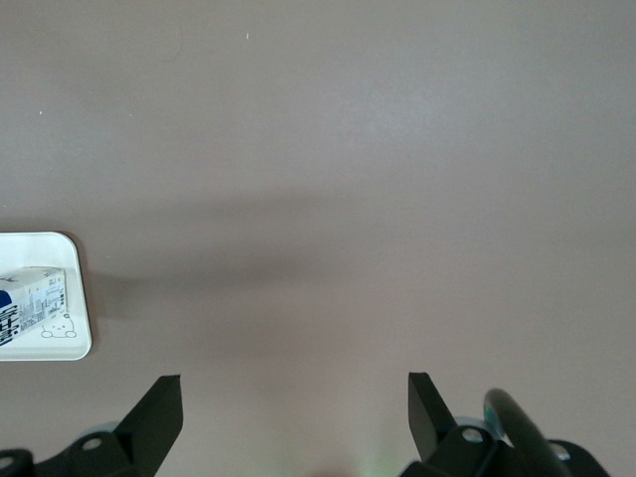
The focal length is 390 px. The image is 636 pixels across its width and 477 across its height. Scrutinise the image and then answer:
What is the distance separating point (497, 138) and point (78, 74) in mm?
610

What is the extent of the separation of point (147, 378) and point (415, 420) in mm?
636

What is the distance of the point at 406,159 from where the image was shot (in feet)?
1.840

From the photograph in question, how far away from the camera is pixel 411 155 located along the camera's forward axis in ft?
1.834

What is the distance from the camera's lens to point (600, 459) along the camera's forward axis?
26.28 inches

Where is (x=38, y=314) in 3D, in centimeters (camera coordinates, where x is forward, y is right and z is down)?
(55.3, -41.0, 10.8)

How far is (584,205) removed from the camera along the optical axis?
568 mm

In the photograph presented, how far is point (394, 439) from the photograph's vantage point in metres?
0.670

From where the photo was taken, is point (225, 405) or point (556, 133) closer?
point (556, 133)

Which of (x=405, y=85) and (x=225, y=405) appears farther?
(x=225, y=405)

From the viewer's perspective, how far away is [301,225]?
58.7cm

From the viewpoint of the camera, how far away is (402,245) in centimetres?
59.0

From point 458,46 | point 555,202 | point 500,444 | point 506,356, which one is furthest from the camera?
point 506,356

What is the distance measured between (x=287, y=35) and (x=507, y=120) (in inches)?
13.06

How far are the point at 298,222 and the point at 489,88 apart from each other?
33.1 cm

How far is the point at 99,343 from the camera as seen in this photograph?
2.107 ft

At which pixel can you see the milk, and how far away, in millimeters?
[35,303], 547 millimeters

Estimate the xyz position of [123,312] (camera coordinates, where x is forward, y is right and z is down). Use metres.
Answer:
(0.628, -0.323, 0.119)
